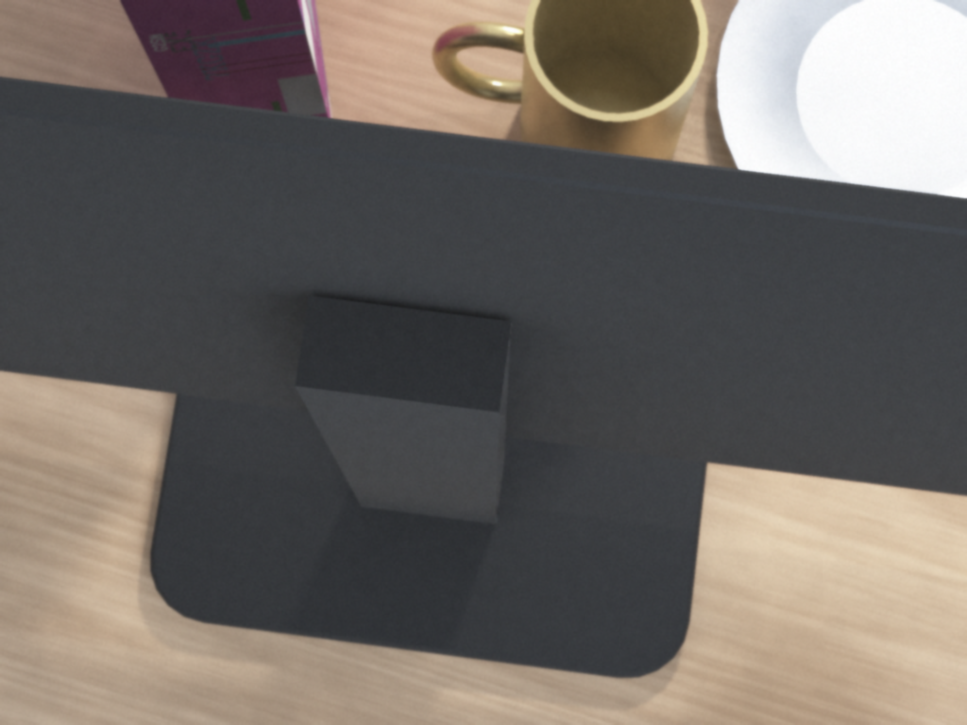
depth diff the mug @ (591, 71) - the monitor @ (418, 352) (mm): 305
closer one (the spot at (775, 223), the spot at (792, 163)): spot at (775, 223)
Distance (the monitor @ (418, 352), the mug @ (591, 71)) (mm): 335
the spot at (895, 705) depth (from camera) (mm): 767
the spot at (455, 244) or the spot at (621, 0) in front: spot at (455, 244)
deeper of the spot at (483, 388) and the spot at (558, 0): spot at (558, 0)
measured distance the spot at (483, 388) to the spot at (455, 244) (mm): 72
